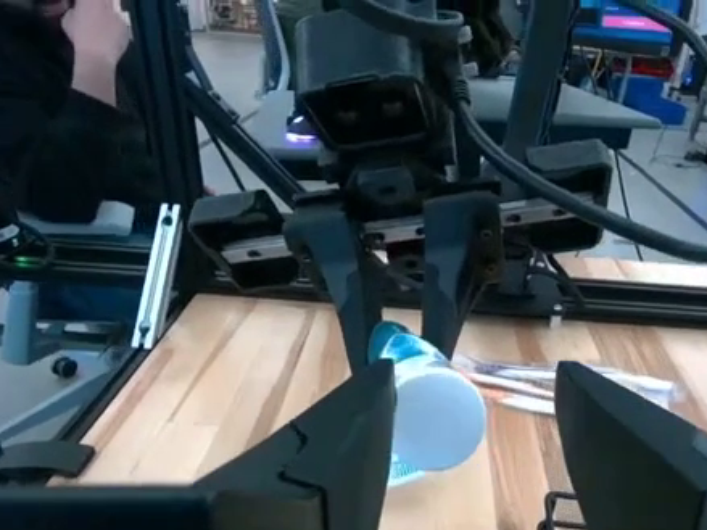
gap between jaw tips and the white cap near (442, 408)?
Around 0.4 inches to the white cap near (442, 408).
